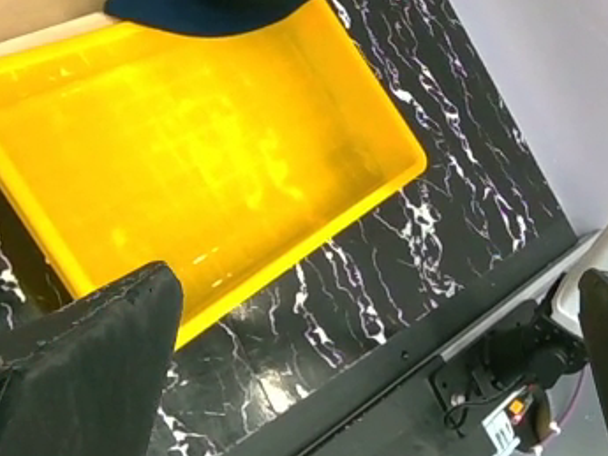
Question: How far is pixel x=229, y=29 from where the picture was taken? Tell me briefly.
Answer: The range from the camera to pixel x=229, y=29 is 625 millimeters.

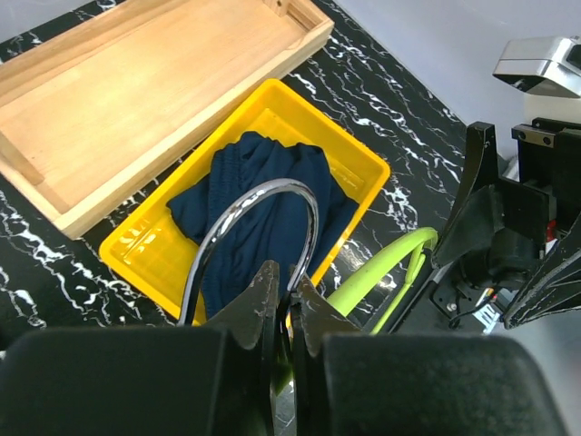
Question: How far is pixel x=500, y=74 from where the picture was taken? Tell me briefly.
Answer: The range from the camera to pixel x=500, y=74 is 234 millimeters.

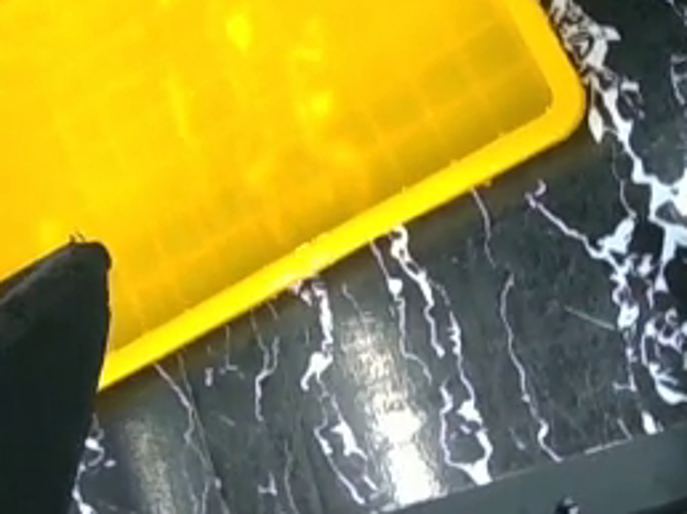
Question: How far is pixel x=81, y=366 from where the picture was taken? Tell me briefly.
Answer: The range from the camera to pixel x=81, y=366 is 145 millimeters.

